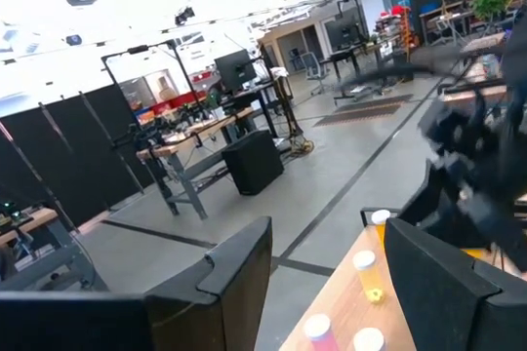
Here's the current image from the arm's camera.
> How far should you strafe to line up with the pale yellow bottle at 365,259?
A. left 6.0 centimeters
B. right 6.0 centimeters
B
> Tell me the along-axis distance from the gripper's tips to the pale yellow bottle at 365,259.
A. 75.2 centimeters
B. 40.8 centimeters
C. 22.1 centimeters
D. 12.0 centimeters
C
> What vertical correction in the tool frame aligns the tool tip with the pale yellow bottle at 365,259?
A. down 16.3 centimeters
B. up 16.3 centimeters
A
